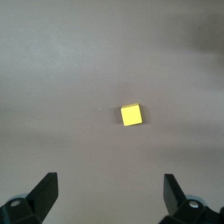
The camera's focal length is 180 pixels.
**Question:** Estimate the straight-line distance from the gripper tips to the block at (131, 115). [mm] No need to be exact.
**Answer:** 324mm.

